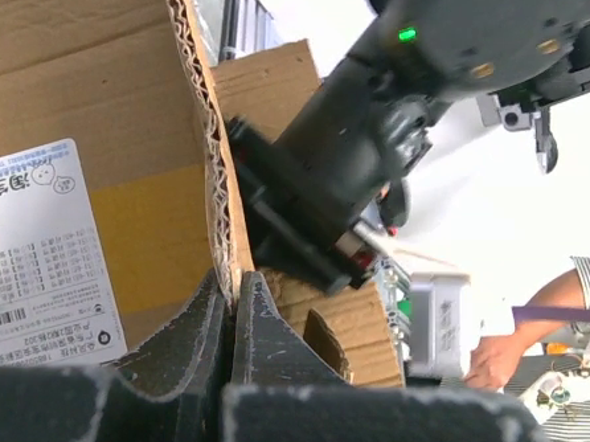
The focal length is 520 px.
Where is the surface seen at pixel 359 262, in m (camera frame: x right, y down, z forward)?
(0.029, 0.019, 0.238)

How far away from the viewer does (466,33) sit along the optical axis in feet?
0.556

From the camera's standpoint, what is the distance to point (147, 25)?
0.204m

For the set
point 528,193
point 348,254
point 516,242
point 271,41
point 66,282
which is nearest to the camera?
point 66,282

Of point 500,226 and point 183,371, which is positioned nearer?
point 183,371

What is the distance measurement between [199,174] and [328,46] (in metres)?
0.776

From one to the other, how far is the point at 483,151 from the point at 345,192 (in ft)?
3.435

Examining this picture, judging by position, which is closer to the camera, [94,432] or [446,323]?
[94,432]

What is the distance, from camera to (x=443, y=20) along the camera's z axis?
16.9 cm

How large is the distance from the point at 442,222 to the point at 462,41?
1.233 metres

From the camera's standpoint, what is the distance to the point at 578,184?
118.6 centimetres

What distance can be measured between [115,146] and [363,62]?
0.117m

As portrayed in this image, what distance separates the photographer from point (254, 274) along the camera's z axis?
0.450ft

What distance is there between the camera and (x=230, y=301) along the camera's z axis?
0.118 m

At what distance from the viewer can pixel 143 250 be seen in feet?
0.659

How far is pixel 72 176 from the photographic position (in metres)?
0.203

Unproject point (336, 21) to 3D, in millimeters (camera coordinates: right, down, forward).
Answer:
(68, -332, 869)

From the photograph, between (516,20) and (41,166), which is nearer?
(516,20)

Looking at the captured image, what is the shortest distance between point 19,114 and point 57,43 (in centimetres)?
3.3

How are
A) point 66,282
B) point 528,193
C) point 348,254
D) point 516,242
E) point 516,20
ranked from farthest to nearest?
point 516,242 → point 528,193 → point 348,254 → point 66,282 → point 516,20

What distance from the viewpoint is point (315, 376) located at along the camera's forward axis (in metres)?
0.079

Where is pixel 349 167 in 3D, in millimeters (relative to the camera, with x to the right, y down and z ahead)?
(24, -24, 237)

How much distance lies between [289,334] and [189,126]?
12.8 cm
